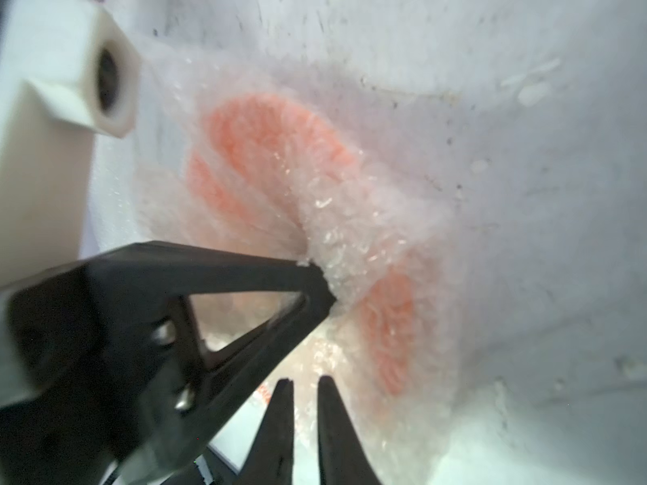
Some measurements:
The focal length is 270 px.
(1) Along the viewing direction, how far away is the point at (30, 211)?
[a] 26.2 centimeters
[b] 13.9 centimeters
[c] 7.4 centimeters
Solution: [c] 7.4 centimeters
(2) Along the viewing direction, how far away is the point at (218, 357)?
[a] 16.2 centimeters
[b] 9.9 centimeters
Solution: [b] 9.9 centimeters
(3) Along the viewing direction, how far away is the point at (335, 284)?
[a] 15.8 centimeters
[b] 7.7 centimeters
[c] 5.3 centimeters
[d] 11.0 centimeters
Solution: [d] 11.0 centimeters
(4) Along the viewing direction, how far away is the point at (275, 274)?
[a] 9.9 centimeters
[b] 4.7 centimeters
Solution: [a] 9.9 centimeters
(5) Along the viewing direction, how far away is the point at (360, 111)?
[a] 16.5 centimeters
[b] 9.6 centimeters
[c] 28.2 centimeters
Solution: [b] 9.6 centimeters
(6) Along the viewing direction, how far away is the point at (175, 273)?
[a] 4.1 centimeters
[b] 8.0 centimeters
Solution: [b] 8.0 centimeters
